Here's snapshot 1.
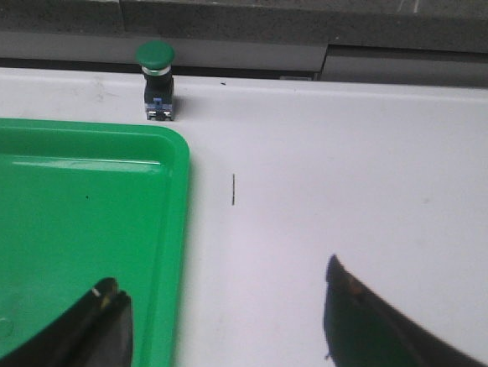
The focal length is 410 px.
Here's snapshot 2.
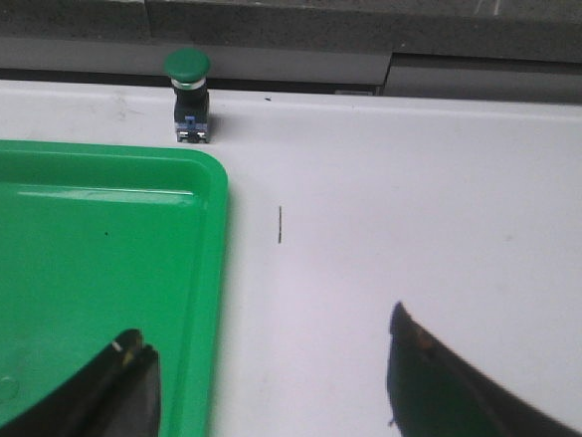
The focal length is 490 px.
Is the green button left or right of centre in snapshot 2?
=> Left
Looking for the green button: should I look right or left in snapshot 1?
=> Left
